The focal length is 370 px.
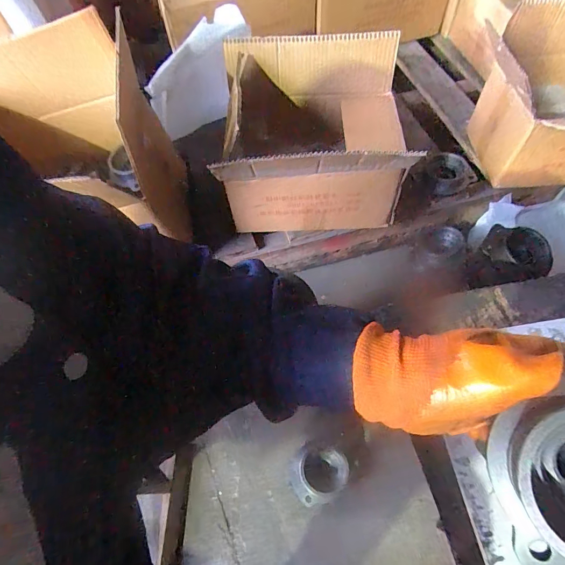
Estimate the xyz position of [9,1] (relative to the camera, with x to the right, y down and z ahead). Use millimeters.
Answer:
(-535, -551, 727)

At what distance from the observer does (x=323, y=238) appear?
0.769 metres

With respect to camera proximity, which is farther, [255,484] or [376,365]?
[255,484]

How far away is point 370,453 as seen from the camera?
2.230 feet

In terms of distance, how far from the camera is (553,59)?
0.745m

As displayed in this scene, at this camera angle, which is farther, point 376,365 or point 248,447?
point 248,447

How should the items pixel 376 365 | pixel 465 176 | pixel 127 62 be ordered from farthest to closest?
pixel 465 176
pixel 127 62
pixel 376 365

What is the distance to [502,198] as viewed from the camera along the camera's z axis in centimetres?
82.1

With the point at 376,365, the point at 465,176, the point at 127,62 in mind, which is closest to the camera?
the point at 376,365

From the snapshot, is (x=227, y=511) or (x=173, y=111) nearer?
(x=227, y=511)

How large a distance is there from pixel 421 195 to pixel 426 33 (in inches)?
20.98

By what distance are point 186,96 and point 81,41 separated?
0.210m

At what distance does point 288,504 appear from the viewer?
2.177 feet

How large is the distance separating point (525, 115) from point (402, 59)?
0.454 metres

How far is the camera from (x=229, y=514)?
0.663m

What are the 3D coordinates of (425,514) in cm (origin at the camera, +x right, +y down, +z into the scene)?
(24.8, 40.2, 64.2)

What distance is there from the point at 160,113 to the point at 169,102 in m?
0.041

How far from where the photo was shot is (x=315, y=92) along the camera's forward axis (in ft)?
2.290

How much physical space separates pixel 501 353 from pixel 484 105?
30.60 inches

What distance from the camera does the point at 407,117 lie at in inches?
36.03

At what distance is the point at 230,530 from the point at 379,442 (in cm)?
30.7

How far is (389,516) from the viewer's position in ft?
2.142

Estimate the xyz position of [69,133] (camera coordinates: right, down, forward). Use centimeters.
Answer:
(-43.3, -30.3, 75.4)
